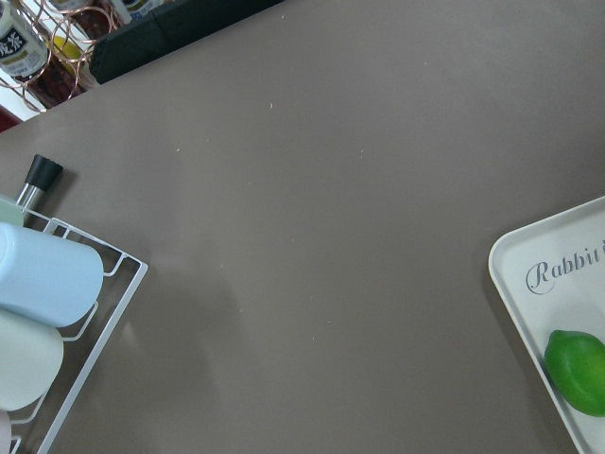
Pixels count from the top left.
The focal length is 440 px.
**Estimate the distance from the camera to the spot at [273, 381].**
About 42 cm.

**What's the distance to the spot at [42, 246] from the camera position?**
About 35 cm.

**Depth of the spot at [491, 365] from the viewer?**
About 40 cm.

